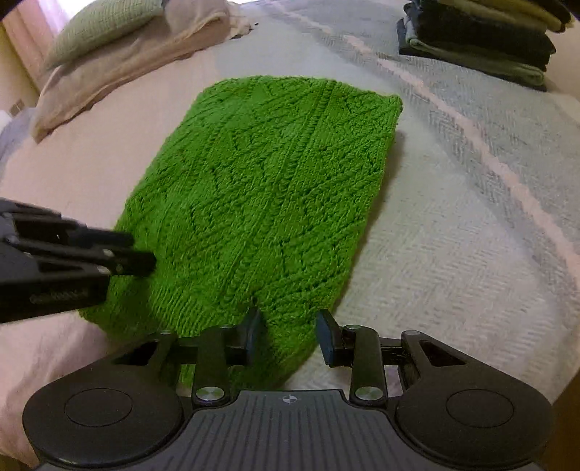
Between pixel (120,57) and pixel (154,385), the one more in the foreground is pixel (154,385).
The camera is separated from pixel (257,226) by 6.8 in.
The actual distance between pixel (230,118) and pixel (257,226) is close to 4.3 in.
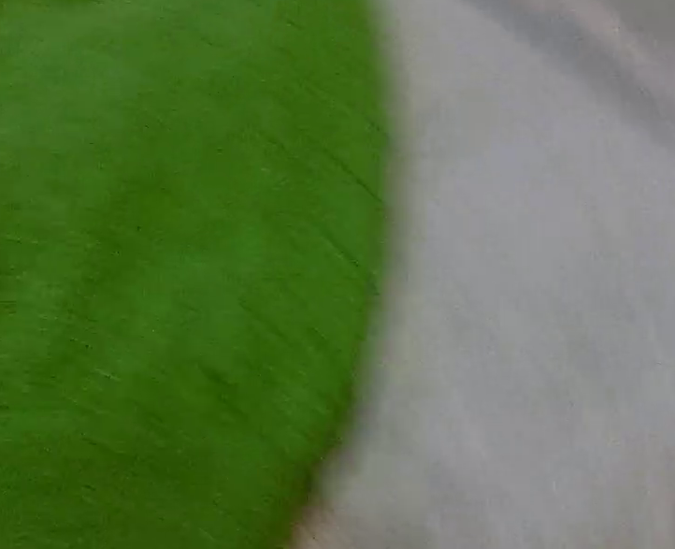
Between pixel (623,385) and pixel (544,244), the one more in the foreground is pixel (623,385).
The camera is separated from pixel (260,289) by 9.5 in.
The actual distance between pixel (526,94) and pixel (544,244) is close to 3.9 in.
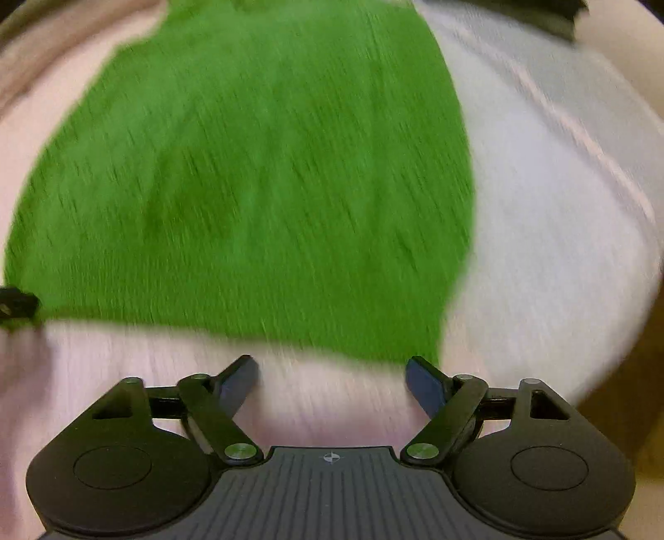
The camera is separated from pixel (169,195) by 7.0 in.
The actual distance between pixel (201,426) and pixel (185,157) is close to 7.1 in.
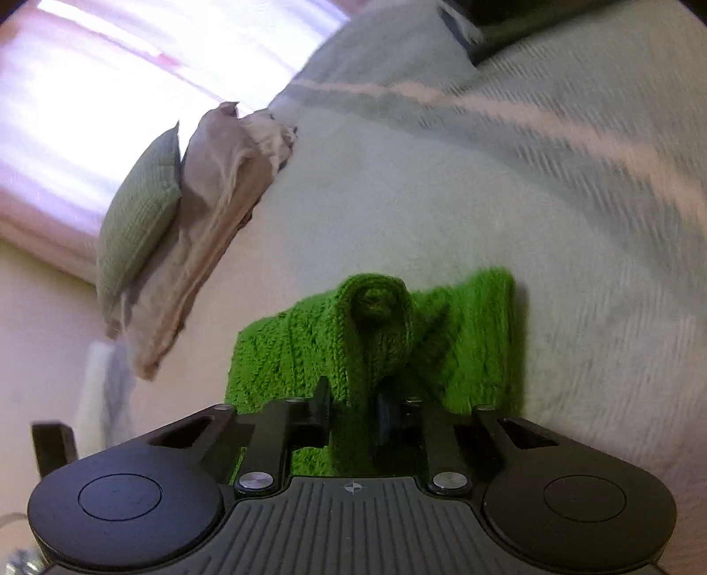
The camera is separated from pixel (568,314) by 5.6 in.
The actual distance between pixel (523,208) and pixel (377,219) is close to 6.0 in.
